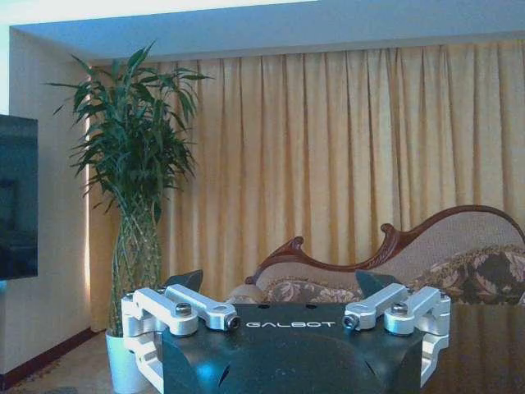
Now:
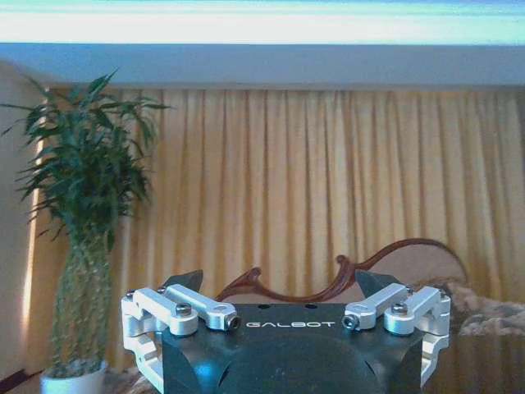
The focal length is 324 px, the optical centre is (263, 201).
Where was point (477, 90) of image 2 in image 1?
out of view
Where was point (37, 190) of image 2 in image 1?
[88, 166]
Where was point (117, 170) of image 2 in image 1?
[160, 143]
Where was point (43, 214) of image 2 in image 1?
[95, 188]
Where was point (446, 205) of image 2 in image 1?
[504, 169]
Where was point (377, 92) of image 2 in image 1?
[426, 47]
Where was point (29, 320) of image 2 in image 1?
[91, 285]
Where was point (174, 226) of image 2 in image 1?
[216, 197]
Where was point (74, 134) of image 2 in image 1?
[118, 109]
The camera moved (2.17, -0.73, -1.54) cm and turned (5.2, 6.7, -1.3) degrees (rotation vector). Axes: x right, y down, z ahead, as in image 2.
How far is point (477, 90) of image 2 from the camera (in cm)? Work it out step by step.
Same point in image 1: out of view, so can't triangulate
Estimated depth ≈ 280.4 cm
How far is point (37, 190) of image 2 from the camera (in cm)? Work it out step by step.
Same point in image 1: (88, 166)
Lens distortion: small
With the camera's turn undone = (88, 166) rotated by (-5.2, -6.7, 1.3) degrees = (37, 189)
Parallax in y = 189 − 190 = -1 px, too small to triangulate
Estimated depth ≈ 245.7 cm
